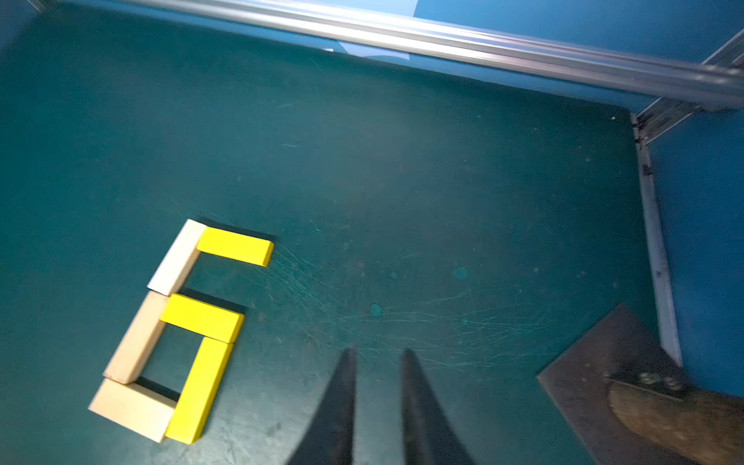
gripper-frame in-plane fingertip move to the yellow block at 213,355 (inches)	7 to the left, 7 down
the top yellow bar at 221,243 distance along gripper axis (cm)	23
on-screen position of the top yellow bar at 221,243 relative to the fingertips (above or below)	above
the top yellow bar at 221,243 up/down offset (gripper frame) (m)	0.09 down
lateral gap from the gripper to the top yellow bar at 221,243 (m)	0.20 to the left
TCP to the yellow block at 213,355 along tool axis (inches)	6
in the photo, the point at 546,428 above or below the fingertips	below
